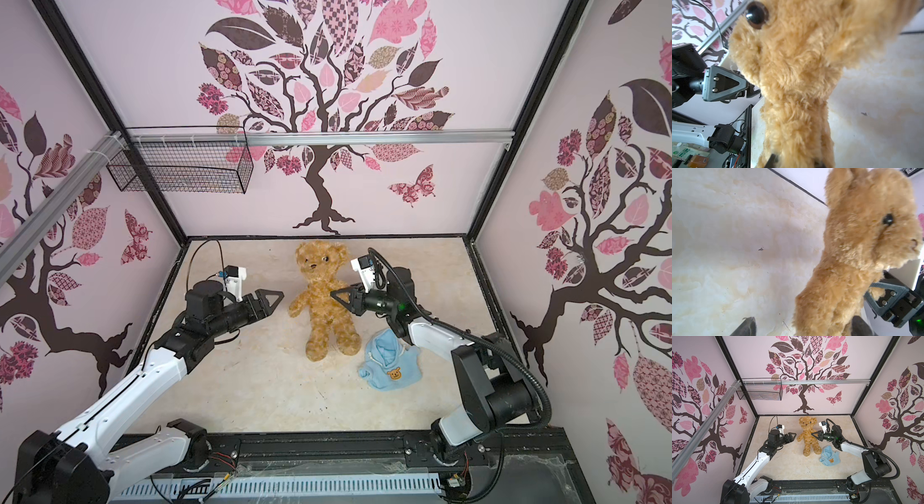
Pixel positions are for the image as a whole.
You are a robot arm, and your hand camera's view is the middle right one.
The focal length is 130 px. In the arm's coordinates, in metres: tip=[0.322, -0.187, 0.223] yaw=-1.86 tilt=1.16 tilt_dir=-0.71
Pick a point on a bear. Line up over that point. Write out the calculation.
Bear: at (856, 240)
Spot straight below the gripper: (715, 329)
Error right in the image ≈ 0.056 m
Error up in the image ≈ 0.079 m
Image right, in the arm's axes = (cos(yaw), sin(yaw)) = (cos(-1.86), sin(-1.86)) = (-0.285, -0.958)
Image up, in the arm's axes = (-sin(yaw), cos(yaw)) = (0.958, -0.285)
Move = error right × image right + error up × image up = 0.056 × (-0.285, -0.958) + 0.079 × (0.958, -0.285) = (0.060, -0.076) m
New position = tip + move = (0.322, -0.187) + (0.060, -0.076) = (0.382, -0.263) m
Length of the move = √(0.060² + (-0.076)²) = 0.097 m
Lined up to begin with (within 0.02 m)? 0.097 ≥ 0.02, so no
